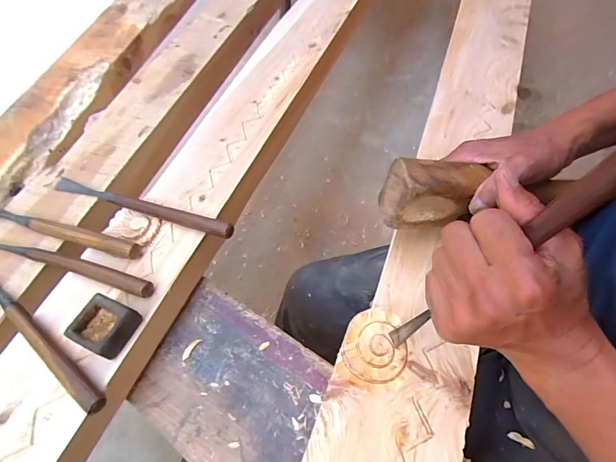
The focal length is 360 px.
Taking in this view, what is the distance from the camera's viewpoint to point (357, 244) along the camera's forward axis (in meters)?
1.07

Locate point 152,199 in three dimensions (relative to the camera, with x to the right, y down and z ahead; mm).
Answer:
(-190, -38, 437)

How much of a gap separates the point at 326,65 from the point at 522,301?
53.1 centimetres

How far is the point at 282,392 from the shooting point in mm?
365

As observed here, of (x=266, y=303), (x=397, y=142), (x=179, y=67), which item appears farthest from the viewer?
(x=397, y=142)

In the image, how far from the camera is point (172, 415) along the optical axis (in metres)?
0.36

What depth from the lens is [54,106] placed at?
56.6 cm

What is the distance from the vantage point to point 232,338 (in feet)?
1.31

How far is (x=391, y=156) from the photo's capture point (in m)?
1.27

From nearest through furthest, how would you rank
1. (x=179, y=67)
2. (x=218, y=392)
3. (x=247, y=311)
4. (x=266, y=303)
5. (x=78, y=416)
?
1. (x=78, y=416)
2. (x=218, y=392)
3. (x=247, y=311)
4. (x=179, y=67)
5. (x=266, y=303)

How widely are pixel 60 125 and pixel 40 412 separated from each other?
433mm

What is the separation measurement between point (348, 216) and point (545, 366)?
0.88 meters

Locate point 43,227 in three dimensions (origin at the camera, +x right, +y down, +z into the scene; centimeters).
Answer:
(-30.6, -0.4, 41.5)

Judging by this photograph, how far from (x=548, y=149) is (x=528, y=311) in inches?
7.44

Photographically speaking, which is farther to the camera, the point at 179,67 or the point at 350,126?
the point at 350,126

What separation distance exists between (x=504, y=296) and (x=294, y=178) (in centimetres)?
104.6

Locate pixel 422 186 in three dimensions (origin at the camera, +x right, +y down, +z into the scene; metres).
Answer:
(0.100, -0.039, 0.314)

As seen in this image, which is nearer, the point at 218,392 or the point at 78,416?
the point at 78,416

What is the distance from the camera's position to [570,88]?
1.48 meters

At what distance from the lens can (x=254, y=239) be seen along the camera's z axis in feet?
3.58

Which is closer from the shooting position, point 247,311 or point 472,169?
point 472,169

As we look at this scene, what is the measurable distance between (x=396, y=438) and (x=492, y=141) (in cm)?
28.9

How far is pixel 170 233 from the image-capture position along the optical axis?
415 mm
